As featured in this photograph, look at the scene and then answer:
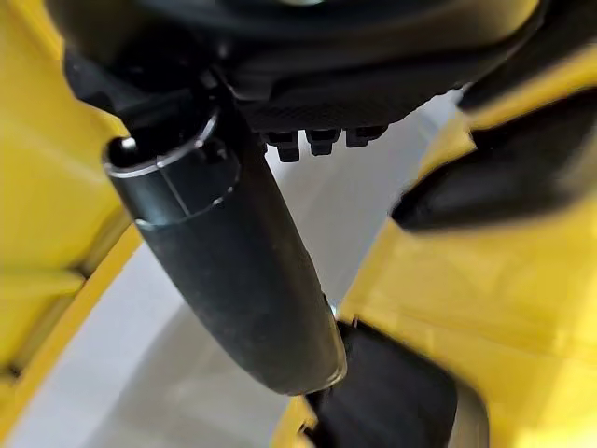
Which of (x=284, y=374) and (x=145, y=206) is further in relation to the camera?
(x=284, y=374)

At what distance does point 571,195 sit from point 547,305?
0.090 meters

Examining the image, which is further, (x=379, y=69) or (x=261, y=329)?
(x=261, y=329)

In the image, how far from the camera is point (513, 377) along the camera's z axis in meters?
0.171

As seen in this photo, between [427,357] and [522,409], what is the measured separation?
5.8 cm

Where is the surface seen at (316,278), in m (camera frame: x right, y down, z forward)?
(0.005, 0.013, 0.079)

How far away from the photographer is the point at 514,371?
172 millimetres

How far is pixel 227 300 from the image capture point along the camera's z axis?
0.063 meters

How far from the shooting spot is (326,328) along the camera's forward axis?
8.4 cm

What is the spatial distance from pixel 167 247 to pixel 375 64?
50mm

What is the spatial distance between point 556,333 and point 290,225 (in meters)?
0.194

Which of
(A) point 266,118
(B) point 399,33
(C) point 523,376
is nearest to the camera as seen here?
(B) point 399,33

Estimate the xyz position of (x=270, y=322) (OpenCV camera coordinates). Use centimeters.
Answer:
(-0.7, 2.2, 6.9)

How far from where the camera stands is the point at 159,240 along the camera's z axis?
5.4cm

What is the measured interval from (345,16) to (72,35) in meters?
0.040

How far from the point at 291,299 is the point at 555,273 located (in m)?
0.209

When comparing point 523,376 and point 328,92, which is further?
point 523,376

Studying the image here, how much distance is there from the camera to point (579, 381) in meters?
0.146

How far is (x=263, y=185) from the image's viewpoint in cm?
5.9

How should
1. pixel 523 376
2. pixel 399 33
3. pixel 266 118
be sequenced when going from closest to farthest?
pixel 399 33 → pixel 266 118 → pixel 523 376

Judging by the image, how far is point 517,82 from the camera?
194 mm

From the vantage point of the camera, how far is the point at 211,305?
0.208ft

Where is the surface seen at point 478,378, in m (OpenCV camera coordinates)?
(0.119, 0.096, 0.185)
